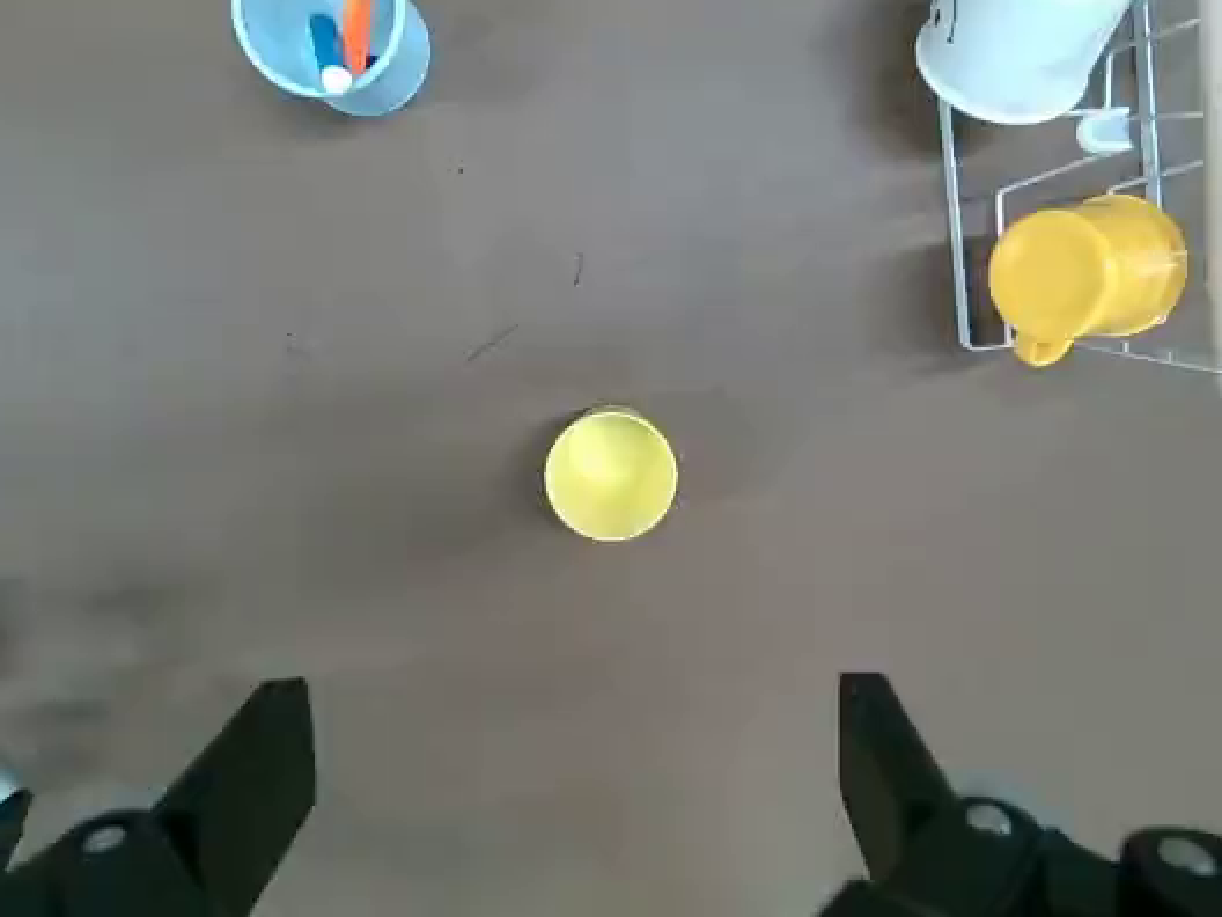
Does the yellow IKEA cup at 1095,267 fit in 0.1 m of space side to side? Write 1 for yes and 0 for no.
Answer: 1
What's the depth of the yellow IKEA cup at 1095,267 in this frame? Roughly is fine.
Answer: 0.42 m
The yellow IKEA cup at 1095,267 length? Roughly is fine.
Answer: 0.10 m
